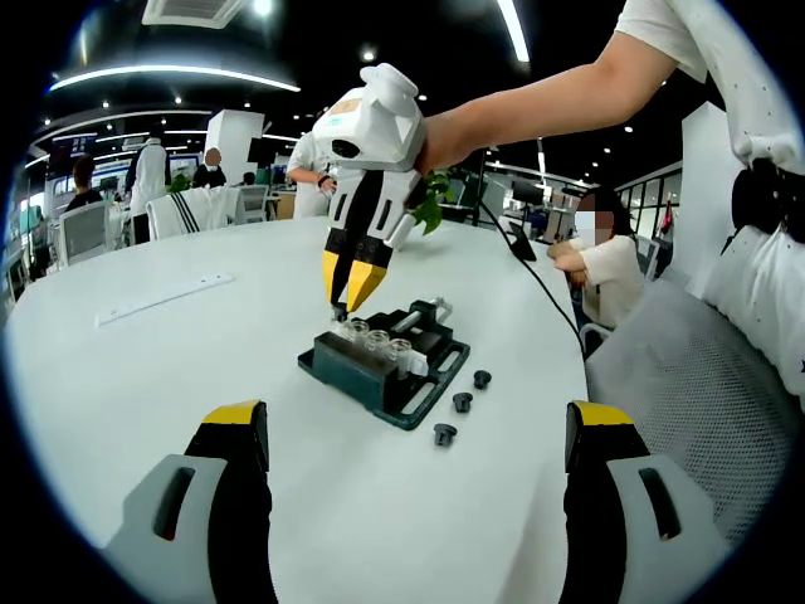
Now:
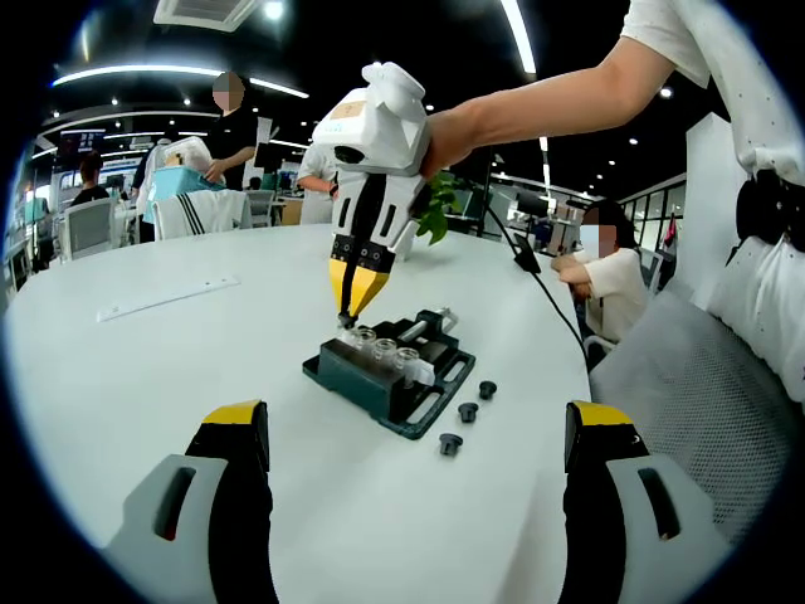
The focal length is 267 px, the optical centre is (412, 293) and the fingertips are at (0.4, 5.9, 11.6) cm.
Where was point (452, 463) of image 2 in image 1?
[447, 454]
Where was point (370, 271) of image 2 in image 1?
[366, 264]
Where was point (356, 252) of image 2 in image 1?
[350, 245]
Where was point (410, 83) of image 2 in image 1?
[404, 82]
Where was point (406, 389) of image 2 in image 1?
[400, 380]
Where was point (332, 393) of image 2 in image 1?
[327, 386]
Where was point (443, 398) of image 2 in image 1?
[437, 388]
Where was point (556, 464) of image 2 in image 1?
[556, 461]
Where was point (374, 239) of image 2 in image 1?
[370, 233]
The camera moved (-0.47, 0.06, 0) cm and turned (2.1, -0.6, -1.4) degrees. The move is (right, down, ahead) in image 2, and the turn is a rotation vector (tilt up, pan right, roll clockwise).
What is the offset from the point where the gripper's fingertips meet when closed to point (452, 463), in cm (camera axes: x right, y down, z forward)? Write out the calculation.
Match in image 1: (447, 454)
Lens distortion: too large to triangulate
Estimated depth ≈ 17.2 cm
Right of the camera ≈ 3.0 cm
Down from the camera ≈ 13.0 cm
From the fingertips = (right, down, depth) - fingertips = (3.0, 13.0, 17.2) - (0.4, 5.9, 11.6) = (2.6, 7.1, 5.6) cm
If I closed now, would that point be between the fingertips? no
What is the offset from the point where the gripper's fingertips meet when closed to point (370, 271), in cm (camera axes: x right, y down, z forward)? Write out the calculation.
Match in image 1: (366, 264)
Lens distortion: small
With the camera's turn undone = (366, 264) rotated by (-2.1, 0.6, 1.4) degrees = (370, 273)
Parallax in y = 273 - 271 = 2 px, too small to triangulate
Estimated depth ≈ 21.5 cm
Right of the camera = (x - centre x) * depth / focal length = (370 - 412) * 21.5 / 267 = -3.4 cm
Down from the camera = (y - centre y) * depth / focal length = (271 - 293) * 21.5 / 267 = -1.8 cm
From the fingertips = (right, down, depth) - fingertips = (-3.4, -1.8, 21.5) - (0.4, 5.9, 11.6) = (-3.8, -7.7, 9.9) cm
If I closed now, would that point be between the fingertips? no
